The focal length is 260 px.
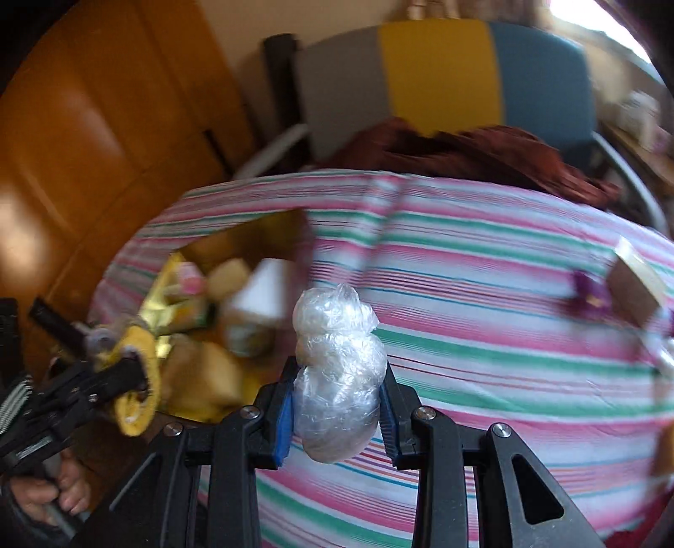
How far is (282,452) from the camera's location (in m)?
0.07

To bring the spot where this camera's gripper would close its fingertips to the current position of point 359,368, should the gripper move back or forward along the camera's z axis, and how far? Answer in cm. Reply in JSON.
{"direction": "back", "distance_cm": 3.3}

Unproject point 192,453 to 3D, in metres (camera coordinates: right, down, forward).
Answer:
(-0.045, 0.049, 0.061)

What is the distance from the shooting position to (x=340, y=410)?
91mm

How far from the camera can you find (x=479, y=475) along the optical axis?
0.197 ft

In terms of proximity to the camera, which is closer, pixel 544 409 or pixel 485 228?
pixel 544 409

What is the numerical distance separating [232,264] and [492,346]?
328 mm

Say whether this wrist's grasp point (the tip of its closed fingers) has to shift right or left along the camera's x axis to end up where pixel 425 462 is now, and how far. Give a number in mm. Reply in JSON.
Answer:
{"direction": "right", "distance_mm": 25}

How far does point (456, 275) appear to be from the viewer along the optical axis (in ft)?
0.87

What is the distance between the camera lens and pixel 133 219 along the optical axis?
2.510 feet

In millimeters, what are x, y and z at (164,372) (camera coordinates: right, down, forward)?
(-217, 97, 267)

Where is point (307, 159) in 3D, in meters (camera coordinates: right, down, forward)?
(-0.127, -0.605, 1.035)

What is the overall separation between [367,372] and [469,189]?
0.38 m

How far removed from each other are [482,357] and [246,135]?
4.917 ft

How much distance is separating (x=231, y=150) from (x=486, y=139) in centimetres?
119.9

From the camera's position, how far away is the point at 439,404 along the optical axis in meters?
0.19

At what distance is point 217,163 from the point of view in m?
1.09

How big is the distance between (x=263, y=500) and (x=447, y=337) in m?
0.23

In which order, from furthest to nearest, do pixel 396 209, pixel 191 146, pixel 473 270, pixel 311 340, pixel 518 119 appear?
pixel 191 146 > pixel 518 119 > pixel 396 209 > pixel 473 270 > pixel 311 340

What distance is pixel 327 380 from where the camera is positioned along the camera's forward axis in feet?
0.31

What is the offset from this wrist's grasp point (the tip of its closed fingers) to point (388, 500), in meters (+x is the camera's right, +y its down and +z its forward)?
(0.040, 0.125, 0.024)

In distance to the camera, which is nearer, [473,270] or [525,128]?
[473,270]

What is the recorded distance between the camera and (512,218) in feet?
0.95

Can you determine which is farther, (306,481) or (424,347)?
(424,347)

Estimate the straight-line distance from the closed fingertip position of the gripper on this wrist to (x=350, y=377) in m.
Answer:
0.04

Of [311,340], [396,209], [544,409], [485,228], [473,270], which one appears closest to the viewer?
[311,340]

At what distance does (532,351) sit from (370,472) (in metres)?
0.18
